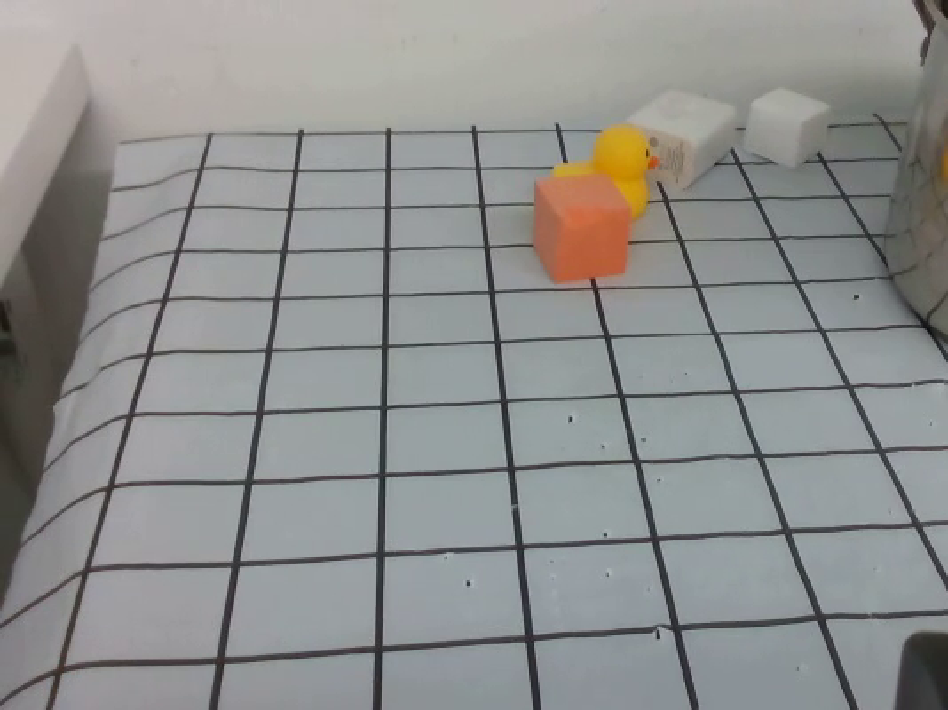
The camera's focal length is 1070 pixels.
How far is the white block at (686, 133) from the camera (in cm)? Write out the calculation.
Actual size ≈ 4.8 cm
Edge pixels: (656, 99), (713, 163)
Size in pixels = sqrt((713 - 656)^2 + (163 - 99)^2) = 86 px
Distance from the camera = focal length * actual size / size in pixels = 1070 * 4.8 / 86 = 59.7 cm
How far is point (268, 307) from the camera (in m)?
0.48
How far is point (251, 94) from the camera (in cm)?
63.1
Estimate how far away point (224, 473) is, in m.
0.40
